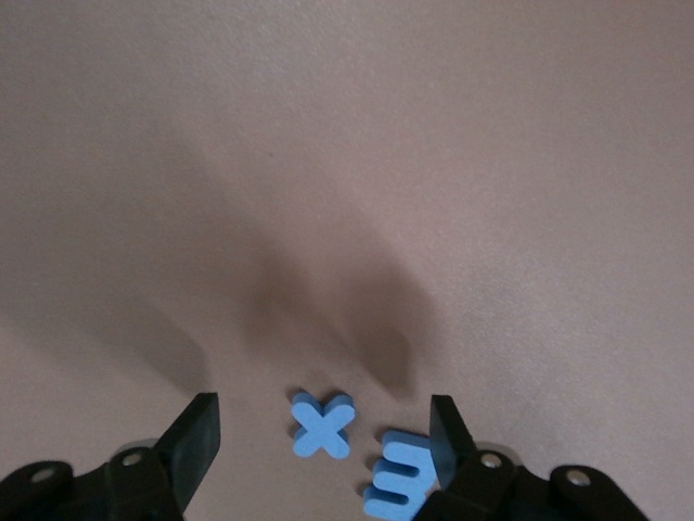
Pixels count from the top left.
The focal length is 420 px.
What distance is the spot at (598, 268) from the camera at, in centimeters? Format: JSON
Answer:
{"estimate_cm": 15.7}
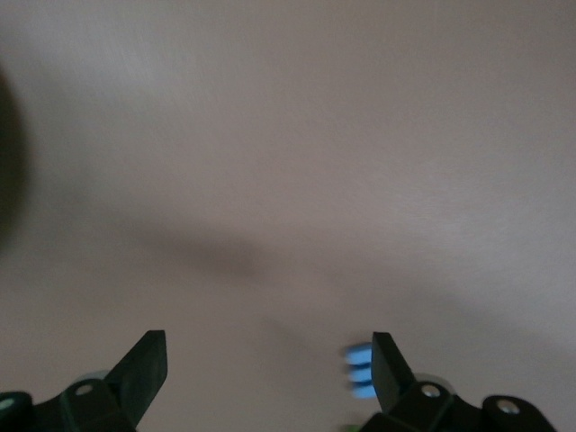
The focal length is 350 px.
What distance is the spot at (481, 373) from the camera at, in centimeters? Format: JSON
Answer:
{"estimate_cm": 26.0}
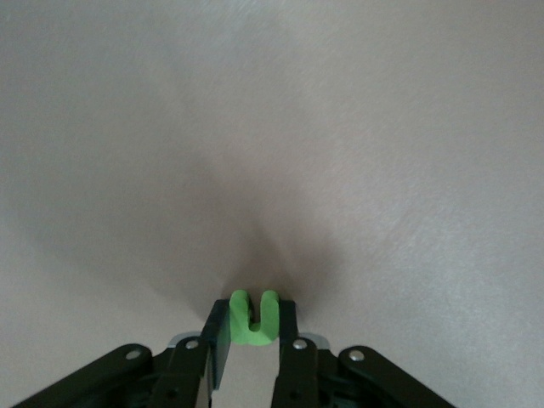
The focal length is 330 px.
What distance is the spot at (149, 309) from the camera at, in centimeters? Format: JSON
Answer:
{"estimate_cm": 16.0}
